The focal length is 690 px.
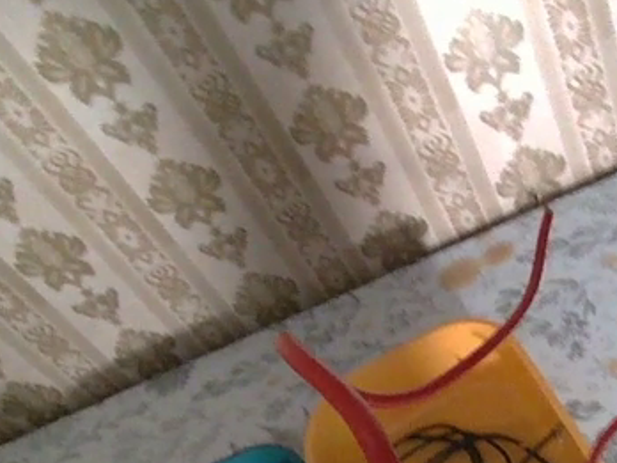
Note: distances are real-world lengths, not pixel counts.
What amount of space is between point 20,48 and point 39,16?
0.030 metres

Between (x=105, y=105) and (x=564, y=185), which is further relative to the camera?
(x=564, y=185)

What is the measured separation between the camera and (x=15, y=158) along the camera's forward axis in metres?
0.609

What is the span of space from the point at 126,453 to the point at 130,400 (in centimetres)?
7.2

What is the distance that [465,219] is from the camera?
2.149 feet

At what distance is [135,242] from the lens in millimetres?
658

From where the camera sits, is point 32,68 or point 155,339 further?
point 155,339

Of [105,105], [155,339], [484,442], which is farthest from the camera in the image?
[155,339]

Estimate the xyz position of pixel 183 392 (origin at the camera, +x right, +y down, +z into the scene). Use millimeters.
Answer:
(-120, 158, 689)

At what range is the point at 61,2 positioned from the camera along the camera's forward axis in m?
0.542

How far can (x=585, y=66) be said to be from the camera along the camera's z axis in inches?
22.63

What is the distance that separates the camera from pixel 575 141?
2.010 ft

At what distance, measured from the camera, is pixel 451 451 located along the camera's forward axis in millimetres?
472

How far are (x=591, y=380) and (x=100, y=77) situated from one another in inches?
17.12

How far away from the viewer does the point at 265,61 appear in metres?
0.568

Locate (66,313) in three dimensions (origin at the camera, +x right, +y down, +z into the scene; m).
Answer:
(-0.229, 0.080, 0.700)

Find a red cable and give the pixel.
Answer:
(374, 442)

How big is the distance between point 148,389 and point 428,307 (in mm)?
306
